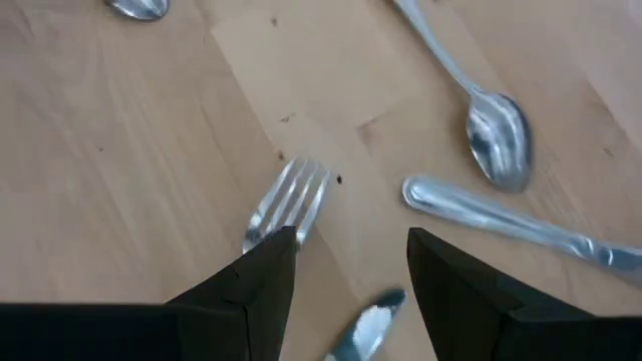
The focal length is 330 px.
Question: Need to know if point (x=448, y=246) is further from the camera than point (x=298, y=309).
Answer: No.

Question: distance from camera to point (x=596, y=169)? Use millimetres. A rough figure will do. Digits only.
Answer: 182

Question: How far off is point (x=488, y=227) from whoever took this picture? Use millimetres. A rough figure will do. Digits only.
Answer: 176

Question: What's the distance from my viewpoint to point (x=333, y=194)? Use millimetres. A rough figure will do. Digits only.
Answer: 179

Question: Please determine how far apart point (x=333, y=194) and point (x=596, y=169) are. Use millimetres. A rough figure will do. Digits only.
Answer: 150

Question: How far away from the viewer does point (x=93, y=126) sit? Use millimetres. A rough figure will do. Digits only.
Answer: 181

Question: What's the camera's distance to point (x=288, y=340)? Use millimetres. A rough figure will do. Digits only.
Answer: 169

